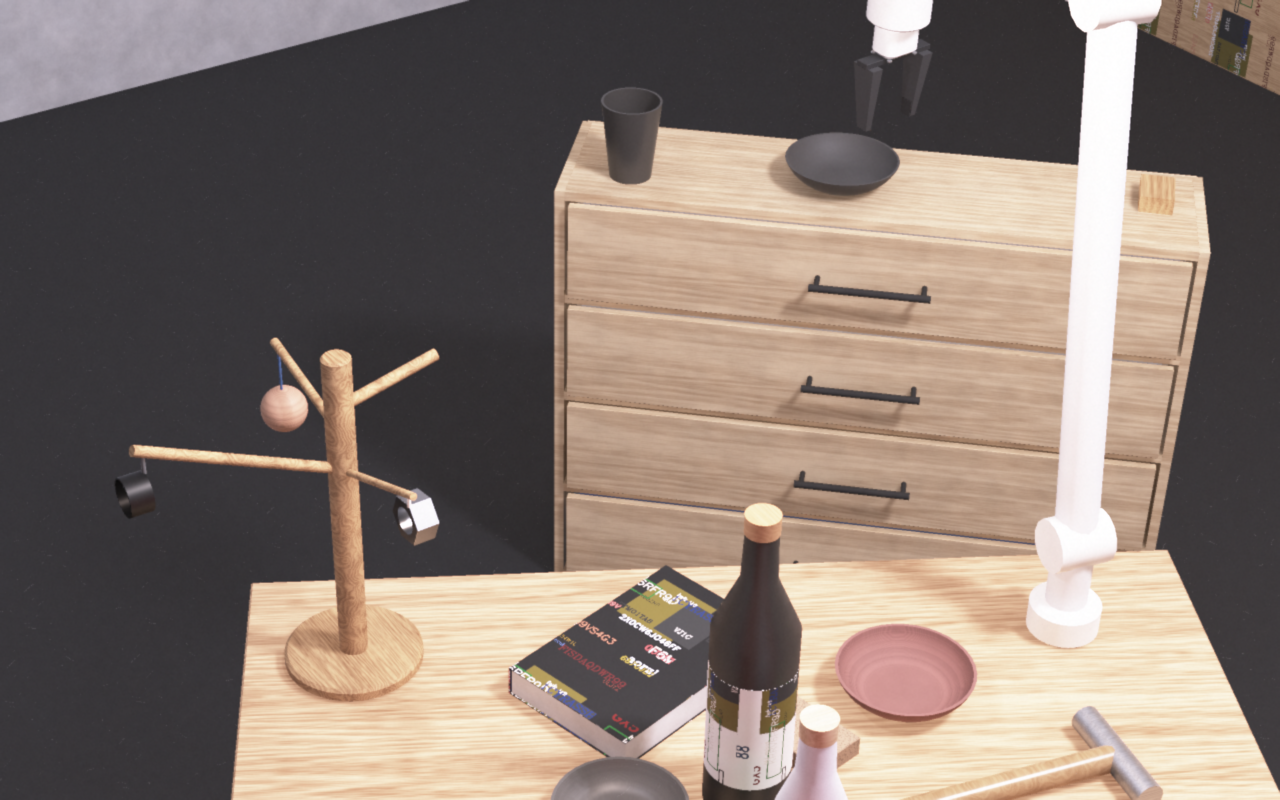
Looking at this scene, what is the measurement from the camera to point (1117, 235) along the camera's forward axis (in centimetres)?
193.5

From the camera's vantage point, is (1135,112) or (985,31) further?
(985,31)

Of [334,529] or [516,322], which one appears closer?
[334,529]

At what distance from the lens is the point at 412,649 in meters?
2.08

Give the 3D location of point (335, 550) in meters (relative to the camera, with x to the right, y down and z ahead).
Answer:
(-0.273, 0.135, 2.005)

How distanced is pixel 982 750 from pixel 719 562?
1.41 meters

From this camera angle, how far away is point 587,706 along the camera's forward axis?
1990mm

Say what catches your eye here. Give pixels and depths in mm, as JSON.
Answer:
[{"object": "bottle", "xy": [752, 673], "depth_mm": 1821}, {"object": "ball", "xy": [284, 408], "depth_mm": 2028}]

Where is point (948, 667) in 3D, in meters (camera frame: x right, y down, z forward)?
(0.285, 0.248, 2.073)

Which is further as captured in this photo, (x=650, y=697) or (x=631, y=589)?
(x=631, y=589)

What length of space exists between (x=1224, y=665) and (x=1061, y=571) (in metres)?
1.36

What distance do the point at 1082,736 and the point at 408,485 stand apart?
184.1 cm

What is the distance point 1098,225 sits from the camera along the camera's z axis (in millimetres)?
1924

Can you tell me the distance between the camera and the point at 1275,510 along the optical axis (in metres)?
3.66

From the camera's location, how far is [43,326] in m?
4.05

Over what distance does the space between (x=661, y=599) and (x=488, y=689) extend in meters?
0.19

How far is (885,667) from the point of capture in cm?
208.3

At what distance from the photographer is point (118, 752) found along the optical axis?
3.12 metres
